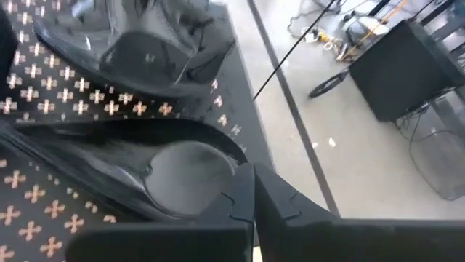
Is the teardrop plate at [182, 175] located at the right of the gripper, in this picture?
No.

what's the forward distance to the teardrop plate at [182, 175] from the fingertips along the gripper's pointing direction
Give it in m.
To be level with the teardrop plate at [182, 175], the gripper must still advance 0.019 meters.

